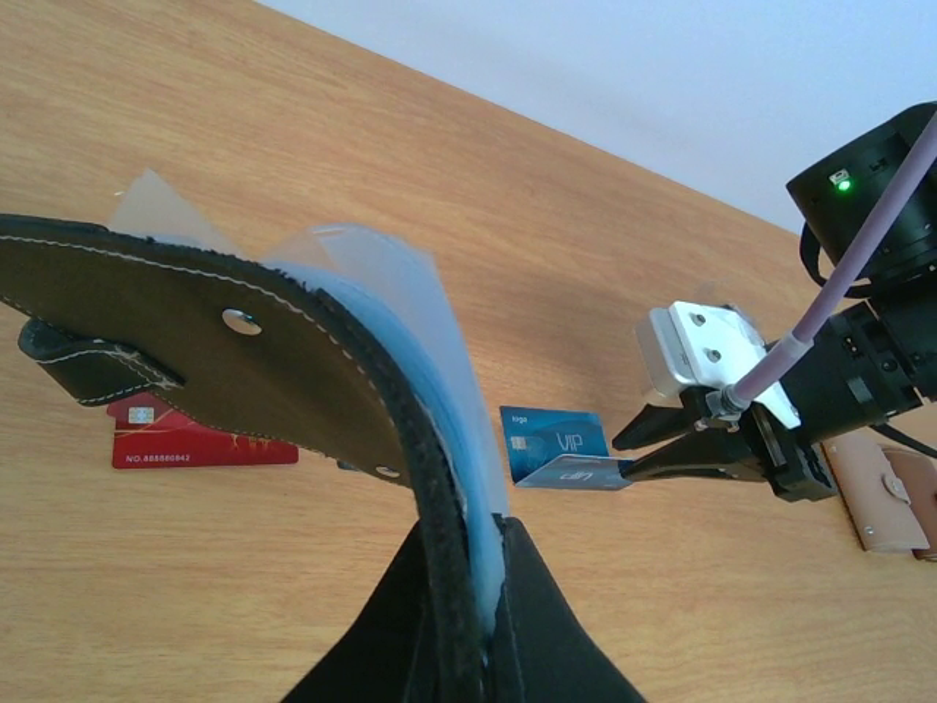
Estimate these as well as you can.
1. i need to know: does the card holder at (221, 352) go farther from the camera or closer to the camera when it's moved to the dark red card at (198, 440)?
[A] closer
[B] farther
B
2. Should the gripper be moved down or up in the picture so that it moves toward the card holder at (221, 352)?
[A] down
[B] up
B
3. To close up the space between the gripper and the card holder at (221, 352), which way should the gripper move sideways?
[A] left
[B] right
A
